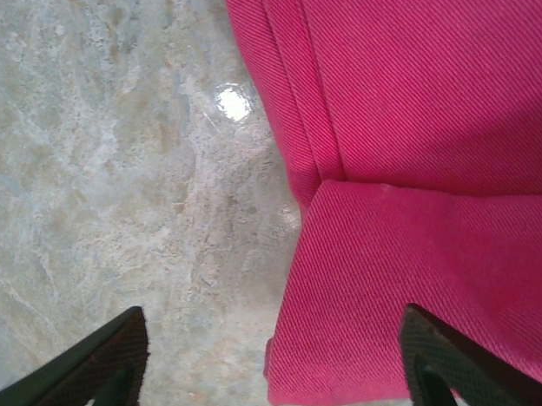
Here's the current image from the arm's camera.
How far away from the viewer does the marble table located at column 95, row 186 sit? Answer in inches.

about 8.4 inches

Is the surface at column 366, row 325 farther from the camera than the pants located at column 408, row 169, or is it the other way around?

the pants located at column 408, row 169

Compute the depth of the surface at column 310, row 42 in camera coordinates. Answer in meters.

about 0.141 meters

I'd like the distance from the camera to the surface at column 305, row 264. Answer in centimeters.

about 13.7 centimeters

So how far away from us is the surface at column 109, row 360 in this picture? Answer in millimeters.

about 74 millimeters

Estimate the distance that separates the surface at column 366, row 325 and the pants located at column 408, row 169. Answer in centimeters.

about 7.3 centimeters

